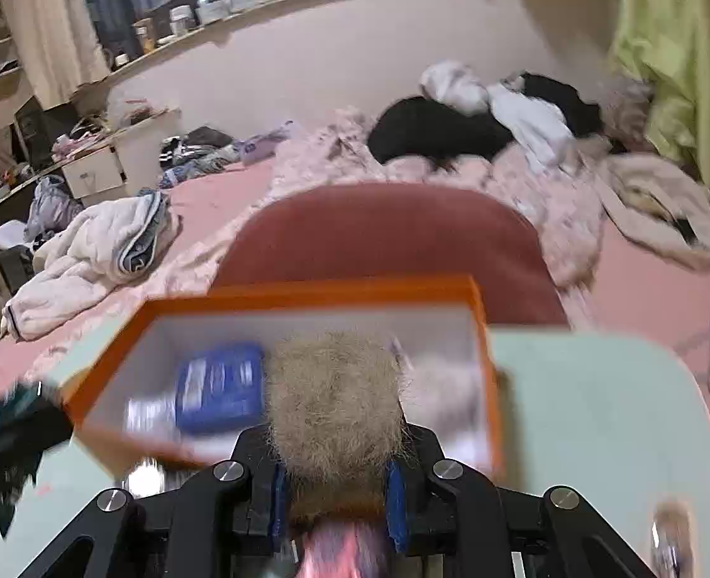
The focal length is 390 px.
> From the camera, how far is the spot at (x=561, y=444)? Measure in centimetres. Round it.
Estimated at 19 cm.
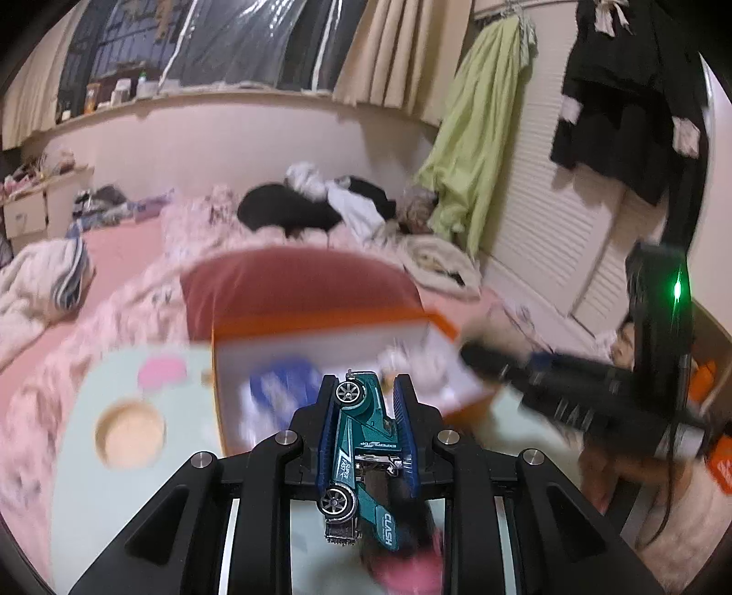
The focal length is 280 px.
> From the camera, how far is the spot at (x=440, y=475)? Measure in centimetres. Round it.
Estimated at 7 cm.
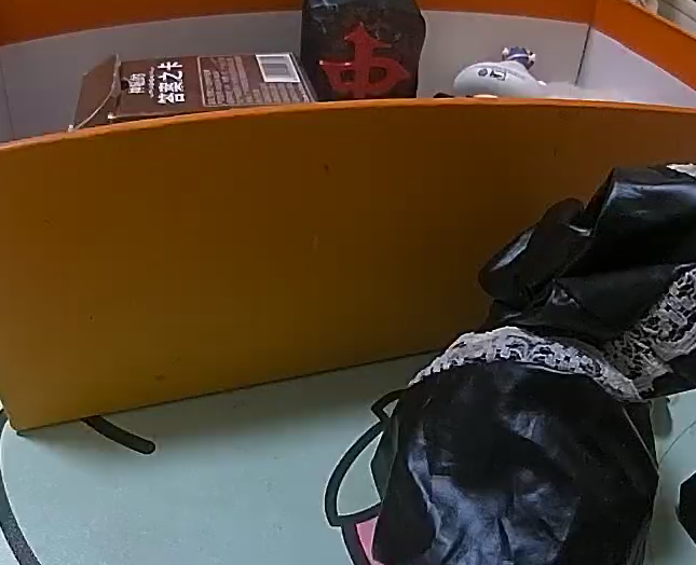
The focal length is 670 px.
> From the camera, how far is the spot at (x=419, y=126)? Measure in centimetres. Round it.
Estimated at 11 cm.
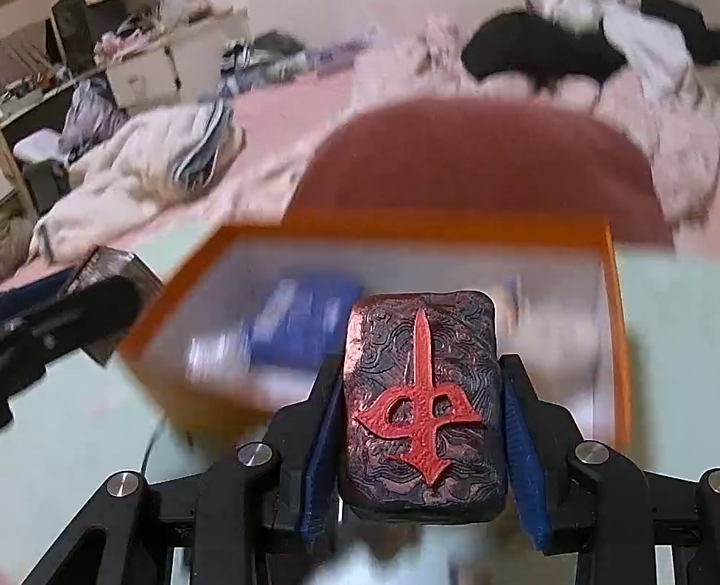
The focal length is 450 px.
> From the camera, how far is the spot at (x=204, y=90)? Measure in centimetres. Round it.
Estimated at 139 cm.
